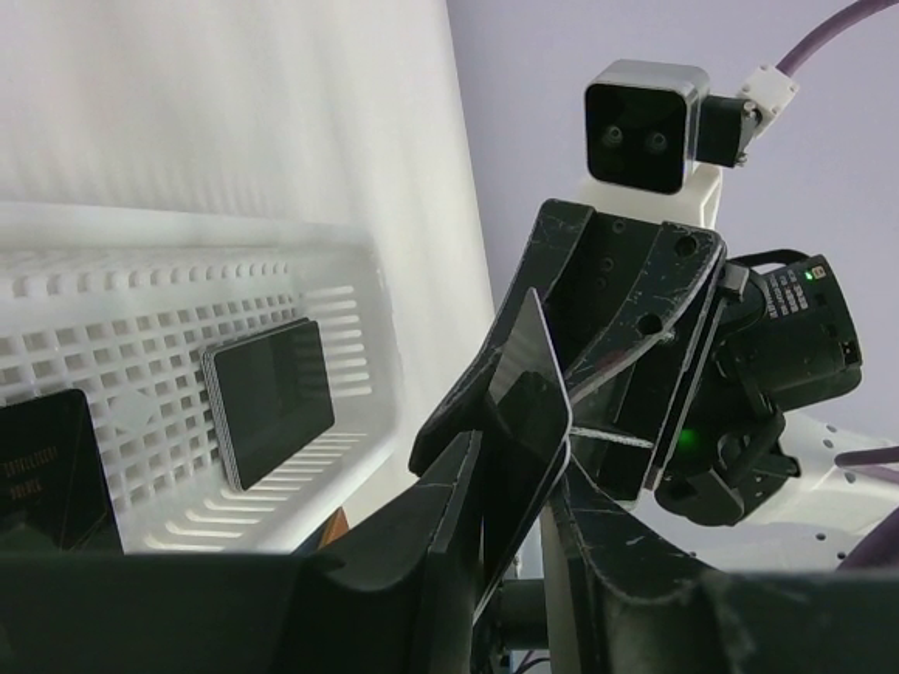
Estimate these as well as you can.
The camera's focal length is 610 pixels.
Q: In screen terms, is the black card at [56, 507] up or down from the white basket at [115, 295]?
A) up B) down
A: B
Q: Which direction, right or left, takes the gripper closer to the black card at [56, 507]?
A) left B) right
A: A
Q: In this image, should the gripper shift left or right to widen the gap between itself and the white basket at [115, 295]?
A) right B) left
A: A
